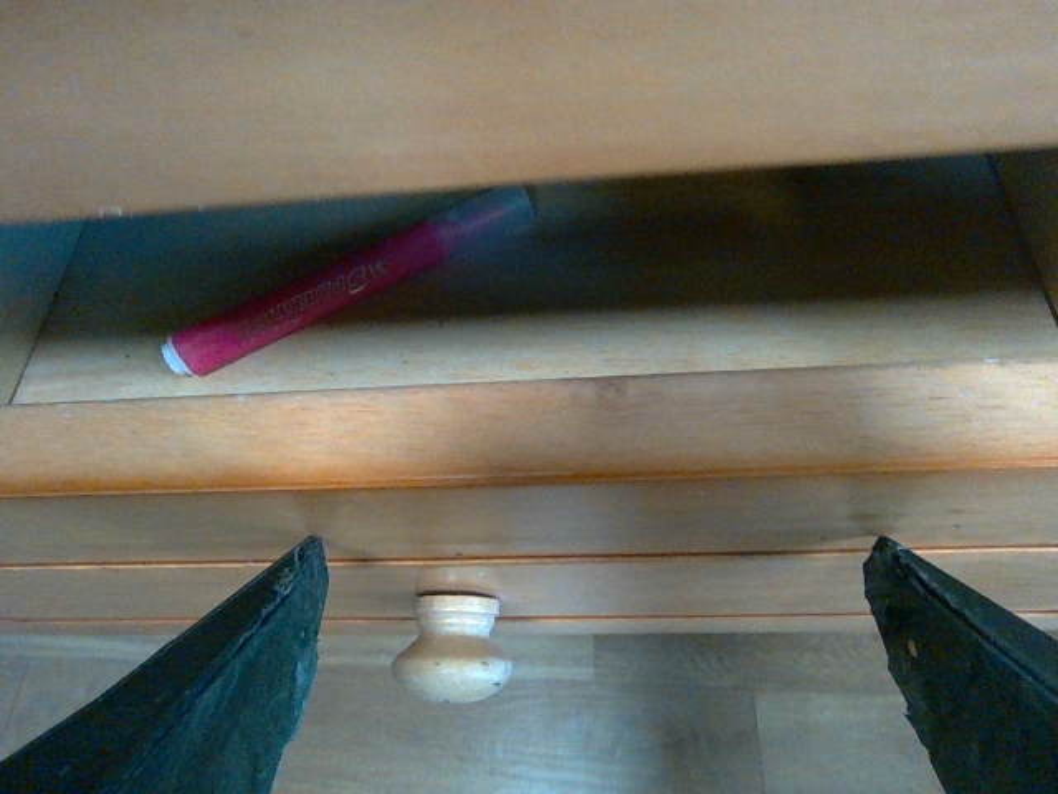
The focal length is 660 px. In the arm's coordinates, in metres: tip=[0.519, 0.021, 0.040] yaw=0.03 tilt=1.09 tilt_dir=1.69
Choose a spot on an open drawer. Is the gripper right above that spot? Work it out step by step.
Open drawer: at (529, 422)
Spot straight below the gripper: (581, 553)
Offset right in the image ≈ -0.005 m
Offset up in the image ≈ 0.008 m
Image right, in the arm's axes = (cos(yaw), sin(yaw)) = (cos(0.03), sin(0.03)) = (1.000, 0.030)
Image up, in the arm's axes = (-sin(yaw), cos(yaw)) = (-0.030, 1.000)
Move = offset right × image right + offset up × image up = -0.005 × (1.000, 0.030) + 0.008 × (-0.030, 1.000) = (-0.005, 0.008) m
Target = tip + move = (0.519, 0.021) + (-0.005, 0.008) = (0.514, 0.029) m
Length of the move = √((-0.005)² + 0.008²) = 0.009 m
Lined up (within 0.02 m)? 0.009 < 0.02, so yes
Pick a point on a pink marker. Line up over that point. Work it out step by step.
Pink marker: at (339, 282)
Spot straight below the gripper: (581, 553)
Offset right in the image ≈ -0.079 m
Offset up in the image ≈ 0.110 m
Image right, in the arm's axes = (cos(yaw), sin(yaw)) = (cos(0.03), sin(0.03)) = (1.000, 0.030)
Image up, in the arm's axes = (-sin(yaw), cos(yaw)) = (-0.030, 1.000)
Move = offset right × image right + offset up × image up = -0.079 × (1.000, 0.030) + 0.110 × (-0.030, 1.000) = (-0.082, 0.108) m
Target = tip + move = (0.519, 0.021) + (-0.082, 0.108) = (0.437, 0.129) m
Length of the move = √((-0.082)² + 0.108²) = 0.136 m
Lined up already (within 0.02 m)? 0.136 ≥ 0.02, so no
